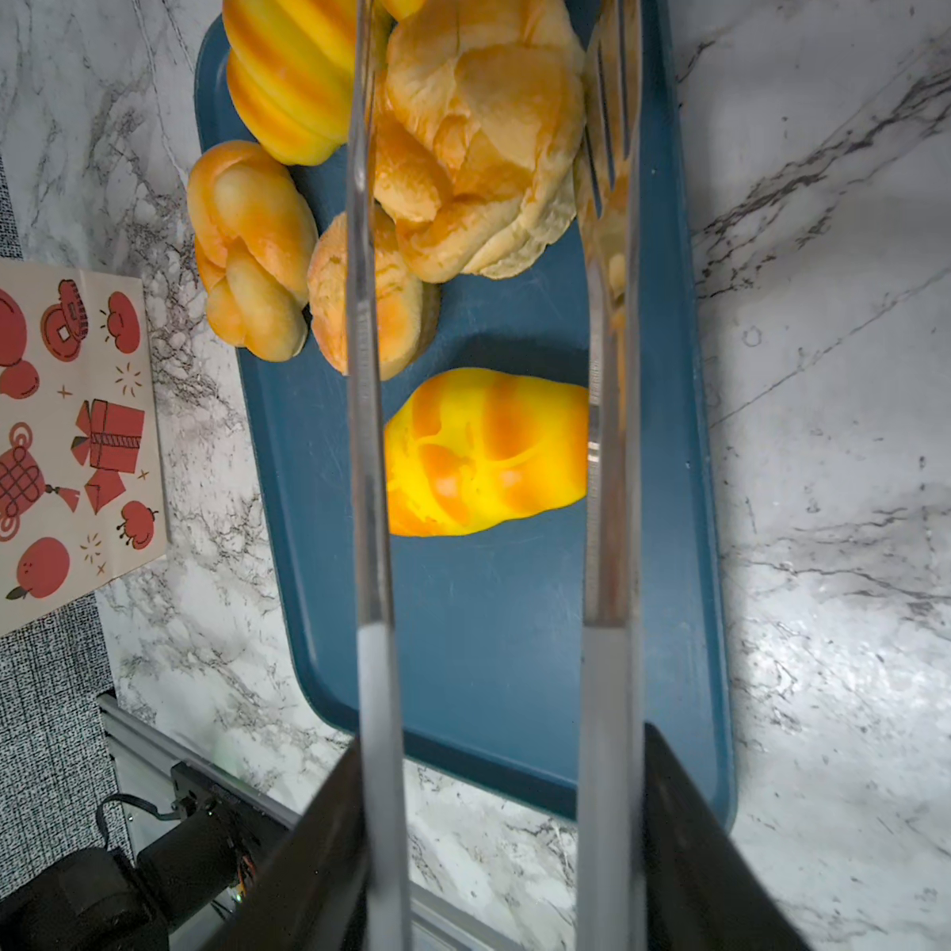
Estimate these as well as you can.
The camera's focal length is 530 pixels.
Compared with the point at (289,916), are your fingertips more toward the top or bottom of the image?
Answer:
Top.
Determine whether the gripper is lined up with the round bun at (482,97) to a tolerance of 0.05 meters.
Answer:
Nope.
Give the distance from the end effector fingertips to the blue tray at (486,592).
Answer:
15.3 centimeters.
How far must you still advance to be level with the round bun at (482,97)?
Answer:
10.8 centimeters.
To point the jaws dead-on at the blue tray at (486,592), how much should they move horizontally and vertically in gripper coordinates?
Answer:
0.9 centimeters to the left and 7.3 centimeters down.
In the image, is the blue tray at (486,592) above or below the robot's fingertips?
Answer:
Above.
